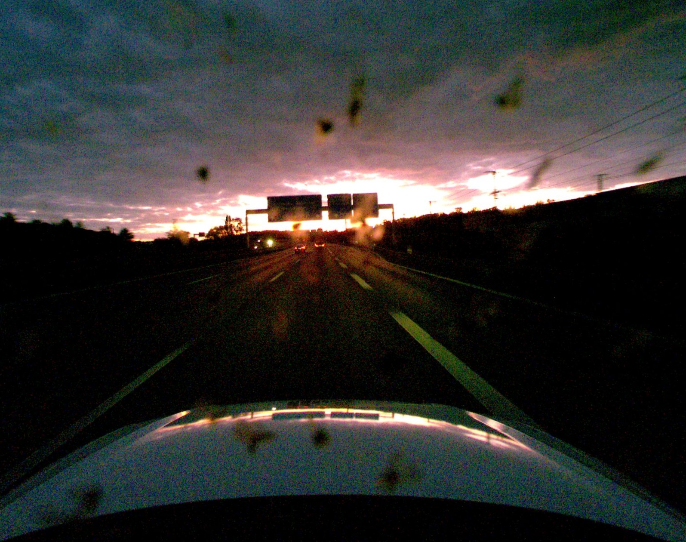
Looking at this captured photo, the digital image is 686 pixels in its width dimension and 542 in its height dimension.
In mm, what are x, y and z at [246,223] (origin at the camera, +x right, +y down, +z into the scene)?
(-16059, -7776, 67705)

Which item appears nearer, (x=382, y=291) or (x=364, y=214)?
(x=382, y=291)

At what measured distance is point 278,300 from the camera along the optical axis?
460 inches

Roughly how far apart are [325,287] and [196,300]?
187 inches

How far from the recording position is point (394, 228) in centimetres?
6934

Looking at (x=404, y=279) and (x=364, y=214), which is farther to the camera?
(x=364, y=214)

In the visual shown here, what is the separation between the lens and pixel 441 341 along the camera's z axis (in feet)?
21.8

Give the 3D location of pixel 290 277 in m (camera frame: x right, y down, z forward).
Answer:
(-2.52, 0.29, 19.73)

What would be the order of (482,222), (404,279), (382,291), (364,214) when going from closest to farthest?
(382,291)
(404,279)
(482,222)
(364,214)

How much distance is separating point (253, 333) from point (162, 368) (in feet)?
7.07

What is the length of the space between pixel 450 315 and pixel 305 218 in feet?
198

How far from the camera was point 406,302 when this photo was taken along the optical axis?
1096 centimetres

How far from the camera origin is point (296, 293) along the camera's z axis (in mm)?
13513

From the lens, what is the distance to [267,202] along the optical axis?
67.1 meters

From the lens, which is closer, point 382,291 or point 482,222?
point 382,291

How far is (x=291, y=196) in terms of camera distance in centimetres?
6766

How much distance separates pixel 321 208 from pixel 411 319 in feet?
199

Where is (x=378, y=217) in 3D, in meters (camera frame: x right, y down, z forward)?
(5.72, -8.68, 68.69)

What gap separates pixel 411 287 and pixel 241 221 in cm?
5619

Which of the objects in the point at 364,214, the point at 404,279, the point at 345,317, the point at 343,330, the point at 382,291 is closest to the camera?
the point at 343,330

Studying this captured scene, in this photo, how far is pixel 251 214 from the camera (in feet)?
223

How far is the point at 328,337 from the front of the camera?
701 cm

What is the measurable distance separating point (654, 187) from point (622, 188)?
9.06ft
